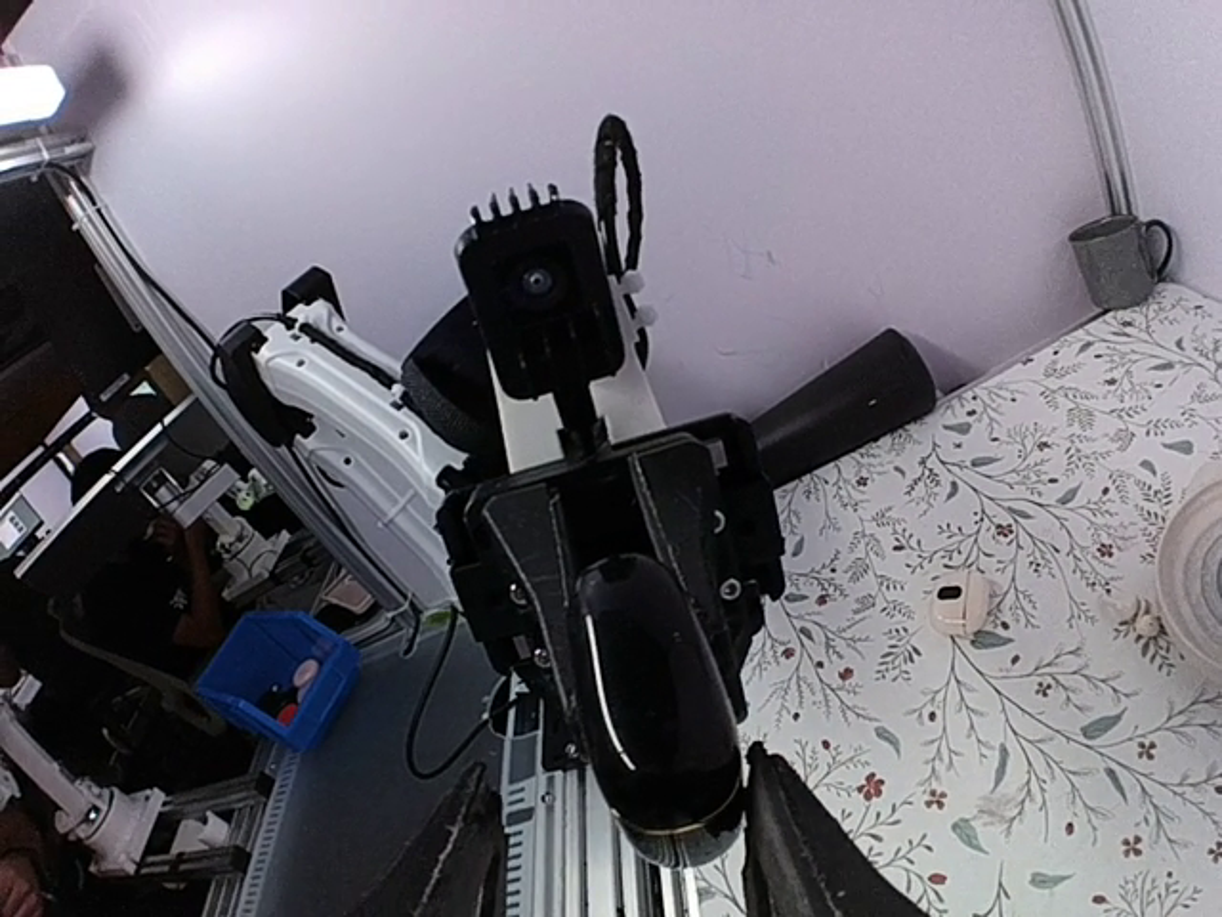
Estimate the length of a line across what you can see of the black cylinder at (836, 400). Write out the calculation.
Actual size ≈ 8.3 cm
Opposite edges: (823, 374), (859, 446)
Size in pixels = √((859 − 823)² + (446 − 374)²) = 80 px
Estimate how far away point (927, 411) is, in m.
0.62
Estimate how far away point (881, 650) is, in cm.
45.0
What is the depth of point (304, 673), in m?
0.81
